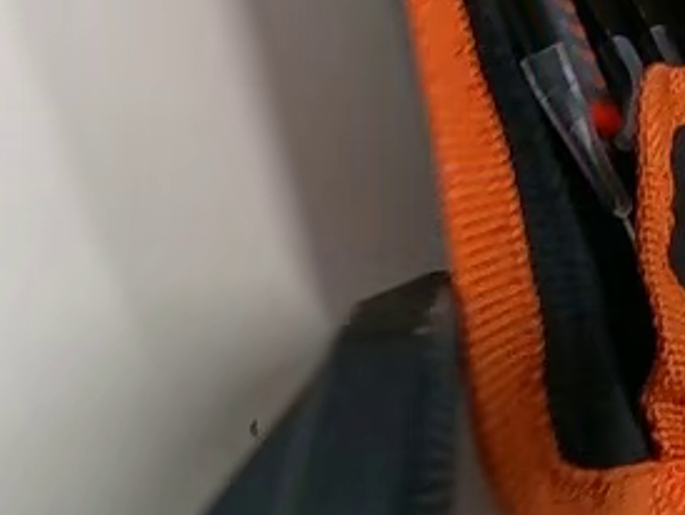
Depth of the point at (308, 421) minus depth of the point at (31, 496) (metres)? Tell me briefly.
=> Roughly -0.024m.
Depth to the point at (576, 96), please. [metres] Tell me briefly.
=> About 0.137m from the camera.
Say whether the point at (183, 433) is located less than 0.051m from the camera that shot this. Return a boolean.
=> false
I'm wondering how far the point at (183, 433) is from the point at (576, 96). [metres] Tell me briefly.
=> Roughly 0.071m.
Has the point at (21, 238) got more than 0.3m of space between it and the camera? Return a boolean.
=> false
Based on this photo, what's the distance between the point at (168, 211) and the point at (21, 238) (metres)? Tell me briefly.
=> About 0.016m, straight-line.
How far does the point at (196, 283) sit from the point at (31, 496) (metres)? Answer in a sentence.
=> My estimate is 0.028m.
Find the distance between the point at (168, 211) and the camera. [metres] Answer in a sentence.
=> That's 0.118m.
